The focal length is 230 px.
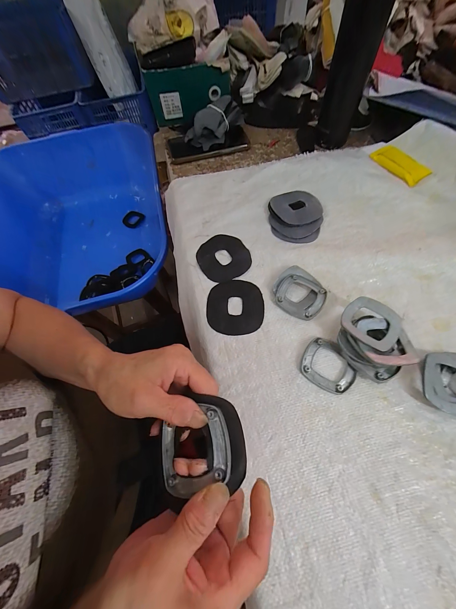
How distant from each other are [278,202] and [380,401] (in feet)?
1.073

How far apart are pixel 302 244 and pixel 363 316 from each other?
144 millimetres

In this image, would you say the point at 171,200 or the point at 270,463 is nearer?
the point at 270,463

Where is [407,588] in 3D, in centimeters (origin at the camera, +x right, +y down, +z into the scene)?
(15.2, 24.0, 19.7)

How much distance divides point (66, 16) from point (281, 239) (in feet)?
5.913

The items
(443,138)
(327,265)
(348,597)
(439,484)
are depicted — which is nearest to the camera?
(348,597)

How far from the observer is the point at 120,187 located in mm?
798

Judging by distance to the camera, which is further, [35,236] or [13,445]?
[35,236]

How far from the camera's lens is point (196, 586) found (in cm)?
13.5

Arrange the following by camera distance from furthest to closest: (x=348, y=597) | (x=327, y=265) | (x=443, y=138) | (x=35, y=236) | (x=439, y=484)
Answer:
1. (x=35, y=236)
2. (x=443, y=138)
3. (x=327, y=265)
4. (x=439, y=484)
5. (x=348, y=597)

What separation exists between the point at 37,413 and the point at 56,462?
0.061 m

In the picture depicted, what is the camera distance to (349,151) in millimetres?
466

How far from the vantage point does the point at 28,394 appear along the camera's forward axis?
0.202 m

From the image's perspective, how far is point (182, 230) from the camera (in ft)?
1.313

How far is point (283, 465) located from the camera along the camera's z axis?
0.787 ft

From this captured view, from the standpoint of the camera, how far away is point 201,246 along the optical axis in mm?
366

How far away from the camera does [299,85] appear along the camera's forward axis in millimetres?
536

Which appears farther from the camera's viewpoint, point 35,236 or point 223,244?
point 35,236

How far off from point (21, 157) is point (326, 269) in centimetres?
89.2

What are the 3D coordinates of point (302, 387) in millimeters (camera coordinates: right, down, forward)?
(88, 96, 273)

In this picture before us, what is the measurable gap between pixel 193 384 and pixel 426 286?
341 millimetres

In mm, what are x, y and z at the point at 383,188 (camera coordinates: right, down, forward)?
(275, -204, 412)

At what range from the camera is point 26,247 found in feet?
2.306
